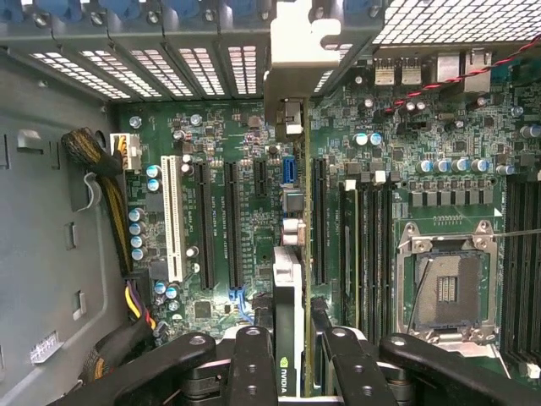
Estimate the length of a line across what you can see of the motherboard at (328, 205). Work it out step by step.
Actual span ~ 27.5 cm
Edges: (128, 205), (506, 205)
Span in the image = 506 - 128 = 378 px
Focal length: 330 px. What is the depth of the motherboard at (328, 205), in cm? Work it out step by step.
Depth = focal length * actual span / span in the image = 330 * 27.5 / 378 = 24.0 cm
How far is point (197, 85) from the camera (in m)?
0.191
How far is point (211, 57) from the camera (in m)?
0.146
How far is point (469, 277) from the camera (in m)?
0.246
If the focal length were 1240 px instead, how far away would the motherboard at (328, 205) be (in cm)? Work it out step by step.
Depth = focal length * actual span / span in the image = 1240 * 27.5 / 378 = 90.2 cm
